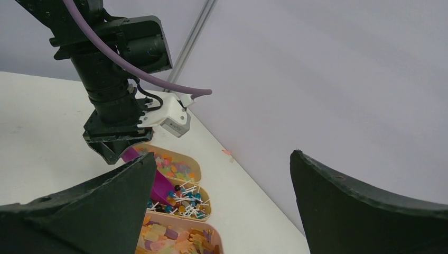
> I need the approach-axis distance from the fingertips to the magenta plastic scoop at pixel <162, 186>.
The gripper's remaining advance to be level with the magenta plastic scoop at pixel <162, 186> is 13.8 cm.
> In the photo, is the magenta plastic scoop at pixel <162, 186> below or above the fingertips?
In the photo, the magenta plastic scoop at pixel <162, 186> is below the fingertips.
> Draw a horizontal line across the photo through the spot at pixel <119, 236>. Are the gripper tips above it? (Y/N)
Y.
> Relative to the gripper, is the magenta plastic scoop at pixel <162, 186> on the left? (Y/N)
Y
